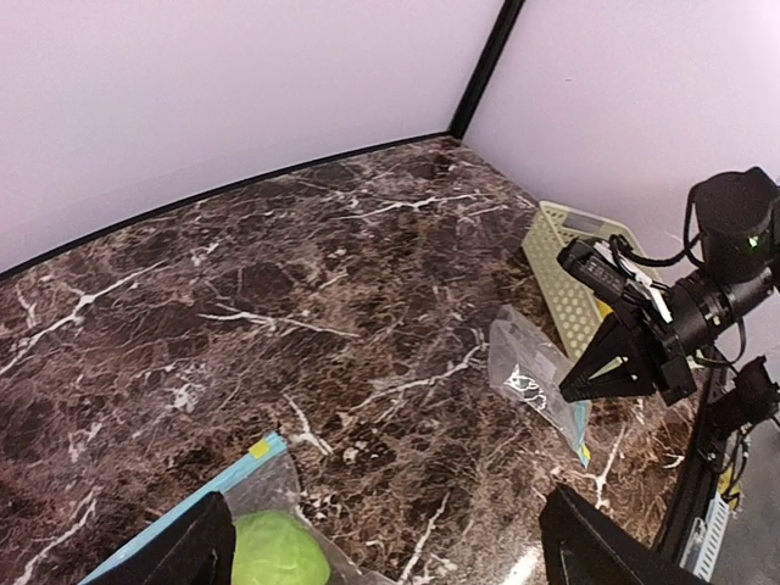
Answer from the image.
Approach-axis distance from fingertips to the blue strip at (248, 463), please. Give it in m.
~0.138 m

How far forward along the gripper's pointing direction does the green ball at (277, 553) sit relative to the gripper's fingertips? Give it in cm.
~7.6 cm

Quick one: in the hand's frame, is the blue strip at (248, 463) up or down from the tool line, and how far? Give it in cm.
13.5 cm down

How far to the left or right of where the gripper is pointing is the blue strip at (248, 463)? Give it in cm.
9.8 cm left

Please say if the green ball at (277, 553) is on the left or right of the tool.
left

